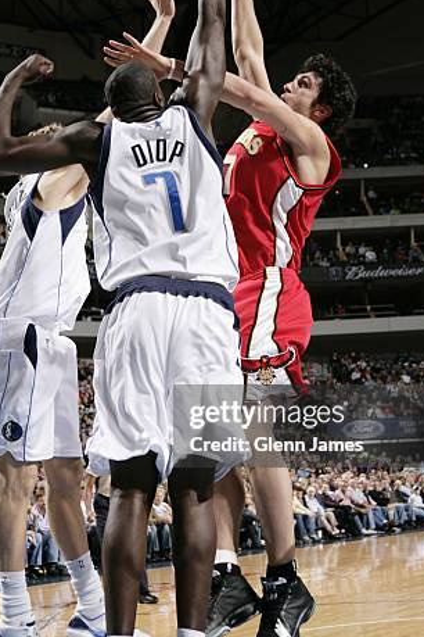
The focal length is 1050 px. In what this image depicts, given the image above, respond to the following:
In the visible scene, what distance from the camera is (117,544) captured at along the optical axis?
3512 millimetres

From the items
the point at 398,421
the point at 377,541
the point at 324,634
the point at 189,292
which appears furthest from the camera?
the point at 398,421

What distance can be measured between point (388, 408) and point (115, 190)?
25.0 m

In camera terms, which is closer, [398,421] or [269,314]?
[269,314]

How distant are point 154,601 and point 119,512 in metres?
7.14

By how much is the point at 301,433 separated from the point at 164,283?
683 inches

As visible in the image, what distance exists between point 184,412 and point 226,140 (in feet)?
116

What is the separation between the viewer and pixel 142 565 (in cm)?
364

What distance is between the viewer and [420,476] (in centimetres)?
2406

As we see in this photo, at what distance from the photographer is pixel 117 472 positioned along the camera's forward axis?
11.8ft

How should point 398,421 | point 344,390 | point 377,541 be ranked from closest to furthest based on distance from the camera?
point 377,541, point 398,421, point 344,390

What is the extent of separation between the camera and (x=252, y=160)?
4.89 meters

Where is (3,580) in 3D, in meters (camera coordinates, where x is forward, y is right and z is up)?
(5.15, -1.01, -1.27)

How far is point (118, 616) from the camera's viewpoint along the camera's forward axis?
137 inches

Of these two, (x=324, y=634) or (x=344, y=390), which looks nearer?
(x=324, y=634)

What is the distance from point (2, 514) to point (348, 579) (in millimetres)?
8477

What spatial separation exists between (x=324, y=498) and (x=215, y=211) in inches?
686

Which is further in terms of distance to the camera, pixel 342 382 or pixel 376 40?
pixel 376 40

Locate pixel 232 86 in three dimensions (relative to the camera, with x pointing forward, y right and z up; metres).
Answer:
(4.50, 0.09, 1.00)

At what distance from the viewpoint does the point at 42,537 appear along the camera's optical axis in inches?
556

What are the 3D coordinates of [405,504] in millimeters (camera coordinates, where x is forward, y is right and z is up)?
(22559, 4155, -3989)

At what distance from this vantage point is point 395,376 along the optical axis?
34.3m

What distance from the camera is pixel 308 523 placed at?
19328 mm
